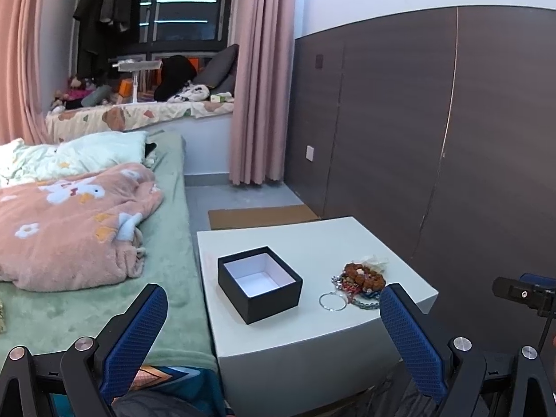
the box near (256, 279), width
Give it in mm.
120 millimetres

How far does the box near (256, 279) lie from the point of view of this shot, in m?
0.507 metres

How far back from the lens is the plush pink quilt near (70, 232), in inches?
17.2 inches

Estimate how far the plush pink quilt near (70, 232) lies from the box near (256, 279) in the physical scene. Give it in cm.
38.7 centimetres

